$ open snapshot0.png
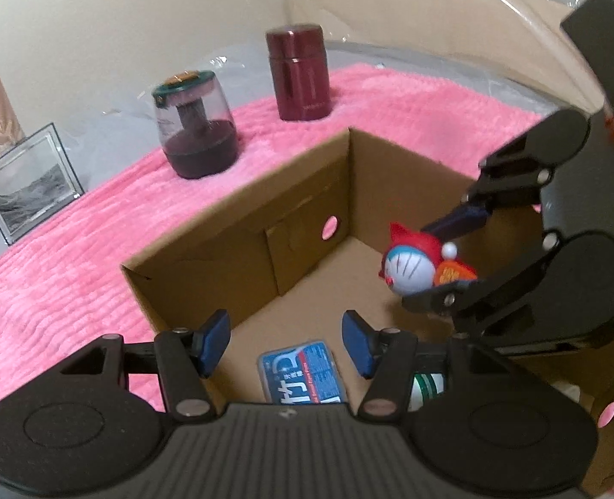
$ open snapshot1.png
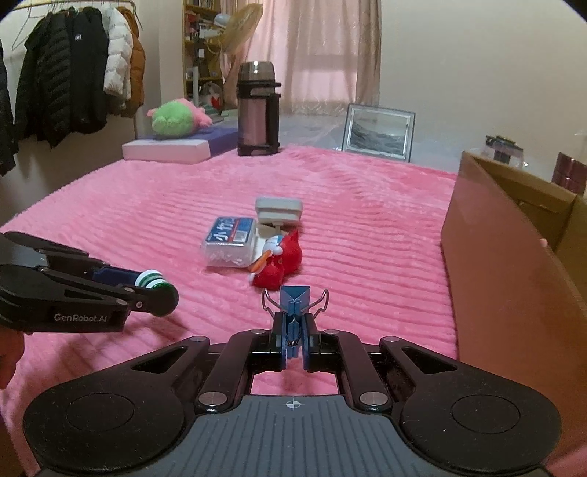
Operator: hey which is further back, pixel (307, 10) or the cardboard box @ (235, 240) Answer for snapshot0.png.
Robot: pixel (307, 10)
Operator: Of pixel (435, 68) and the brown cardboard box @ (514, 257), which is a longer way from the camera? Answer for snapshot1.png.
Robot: pixel (435, 68)
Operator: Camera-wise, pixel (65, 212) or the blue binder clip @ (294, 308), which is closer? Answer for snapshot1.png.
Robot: blue binder clip @ (294, 308)
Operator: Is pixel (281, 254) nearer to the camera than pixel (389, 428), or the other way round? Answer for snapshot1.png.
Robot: pixel (389, 428)
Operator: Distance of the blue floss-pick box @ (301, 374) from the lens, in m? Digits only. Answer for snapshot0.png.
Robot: 0.216
